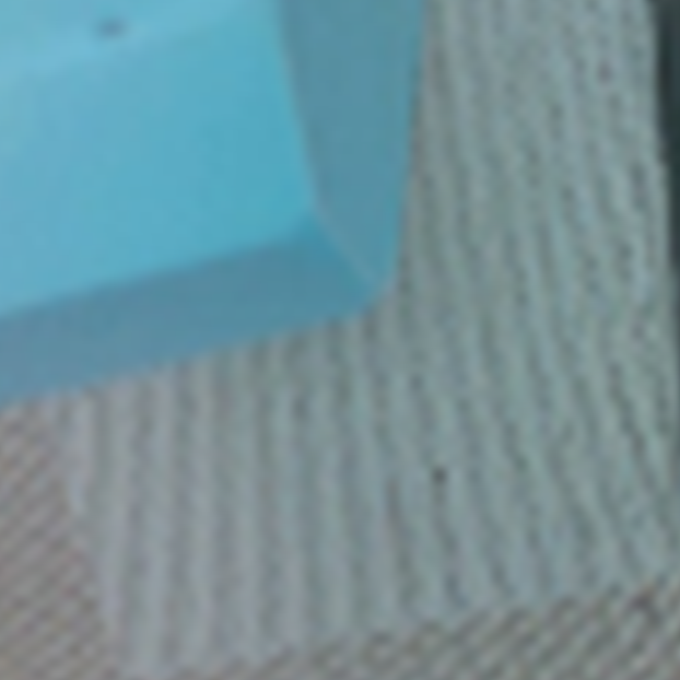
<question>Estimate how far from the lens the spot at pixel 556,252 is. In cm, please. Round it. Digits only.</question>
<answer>18</answer>
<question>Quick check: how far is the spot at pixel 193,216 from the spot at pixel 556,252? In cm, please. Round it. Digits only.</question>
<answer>7</answer>
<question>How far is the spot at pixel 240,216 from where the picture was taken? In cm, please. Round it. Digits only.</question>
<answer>12</answer>
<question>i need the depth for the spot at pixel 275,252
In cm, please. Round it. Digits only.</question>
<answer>12</answer>
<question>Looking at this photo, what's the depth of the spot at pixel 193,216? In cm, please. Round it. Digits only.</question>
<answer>12</answer>
